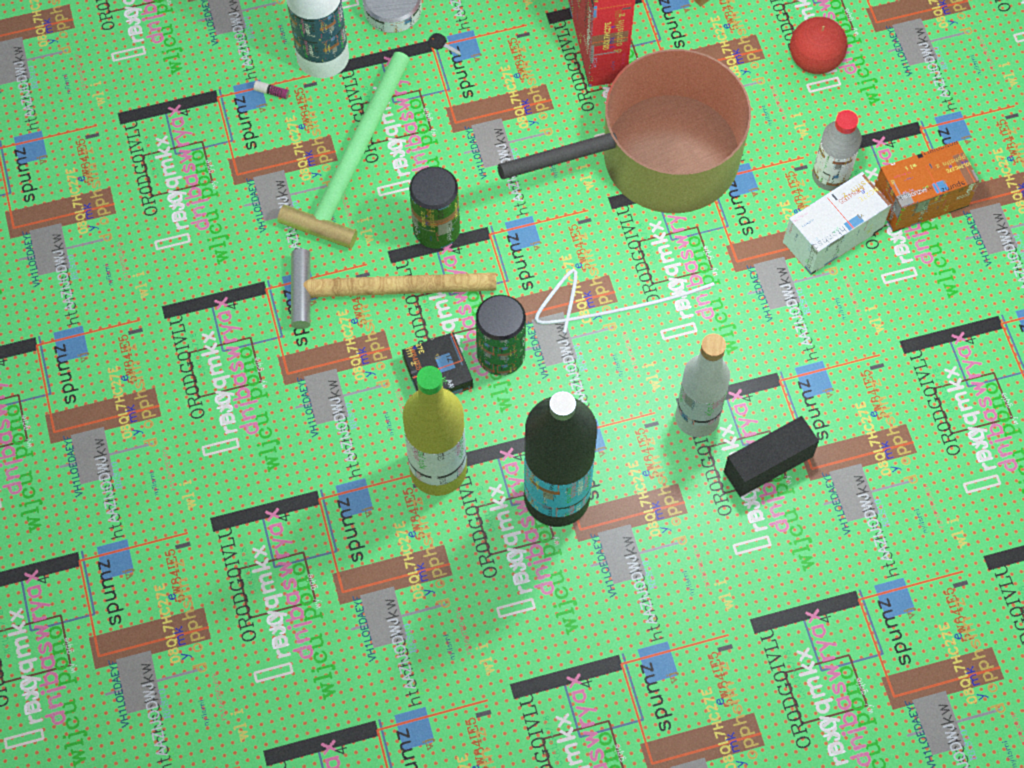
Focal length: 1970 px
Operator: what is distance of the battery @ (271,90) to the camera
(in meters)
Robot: 2.83 metres
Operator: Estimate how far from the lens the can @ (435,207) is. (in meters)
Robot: 2.63 metres
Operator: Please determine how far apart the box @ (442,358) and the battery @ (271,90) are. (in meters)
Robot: 0.50 metres
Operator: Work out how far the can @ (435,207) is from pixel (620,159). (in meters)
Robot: 0.27 metres
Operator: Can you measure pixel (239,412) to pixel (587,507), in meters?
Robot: 0.48 metres
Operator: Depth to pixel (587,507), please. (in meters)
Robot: 2.58 metres
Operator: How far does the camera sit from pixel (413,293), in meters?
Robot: 2.70 metres
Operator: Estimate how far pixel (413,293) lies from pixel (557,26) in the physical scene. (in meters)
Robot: 0.48 metres
